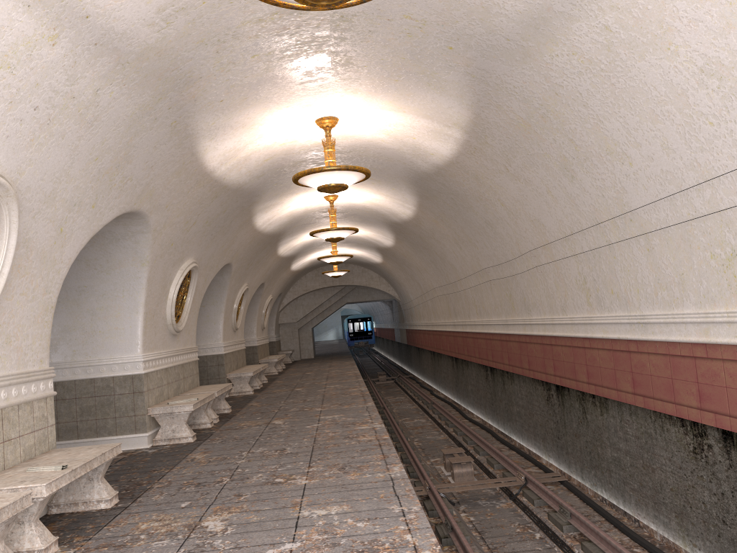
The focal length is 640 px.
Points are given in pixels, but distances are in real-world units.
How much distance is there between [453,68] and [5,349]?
4651mm

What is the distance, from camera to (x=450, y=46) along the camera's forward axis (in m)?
5.78

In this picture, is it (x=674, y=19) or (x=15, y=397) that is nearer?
(x=674, y=19)

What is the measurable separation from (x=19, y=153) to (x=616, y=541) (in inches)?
233

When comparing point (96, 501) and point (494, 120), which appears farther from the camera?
point (494, 120)

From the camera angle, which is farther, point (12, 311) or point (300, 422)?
point (300, 422)

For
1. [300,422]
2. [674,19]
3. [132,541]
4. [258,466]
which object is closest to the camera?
[674,19]

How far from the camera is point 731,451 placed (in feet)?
16.8

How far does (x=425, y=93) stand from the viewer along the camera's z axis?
7.01 m

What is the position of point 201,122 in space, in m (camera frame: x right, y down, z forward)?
(-1.76, -1.62, 6.71)

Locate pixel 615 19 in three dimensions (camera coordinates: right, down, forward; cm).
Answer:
(167, -174, 432)

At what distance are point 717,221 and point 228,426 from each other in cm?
736

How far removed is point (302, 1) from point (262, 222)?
31.7 feet

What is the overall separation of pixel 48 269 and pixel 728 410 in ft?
18.8

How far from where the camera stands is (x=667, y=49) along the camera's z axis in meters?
4.20

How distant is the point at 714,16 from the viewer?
12.2ft

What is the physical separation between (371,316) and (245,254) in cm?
3651

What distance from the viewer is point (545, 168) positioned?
6967 millimetres

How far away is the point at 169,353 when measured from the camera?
982cm

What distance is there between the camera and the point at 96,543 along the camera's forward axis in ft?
14.8

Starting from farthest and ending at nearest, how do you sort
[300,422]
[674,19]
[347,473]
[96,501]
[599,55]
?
[300,422] → [347,473] → [96,501] → [599,55] → [674,19]

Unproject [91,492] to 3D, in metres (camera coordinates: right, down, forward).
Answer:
(-2.38, 1.85, 5.47)

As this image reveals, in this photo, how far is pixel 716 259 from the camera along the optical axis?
15.9ft
